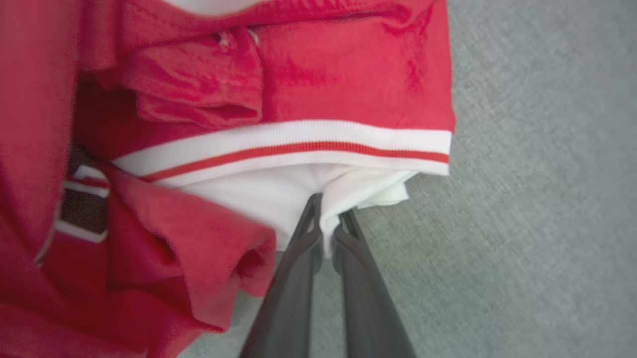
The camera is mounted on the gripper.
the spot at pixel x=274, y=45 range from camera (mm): 86
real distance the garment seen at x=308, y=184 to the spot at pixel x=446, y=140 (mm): 54
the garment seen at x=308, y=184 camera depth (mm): 94
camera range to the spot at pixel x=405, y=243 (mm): 100
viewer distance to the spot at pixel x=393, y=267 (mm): 101
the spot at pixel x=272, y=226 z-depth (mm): 94
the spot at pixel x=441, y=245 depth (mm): 100
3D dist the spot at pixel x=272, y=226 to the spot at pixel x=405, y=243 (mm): 55
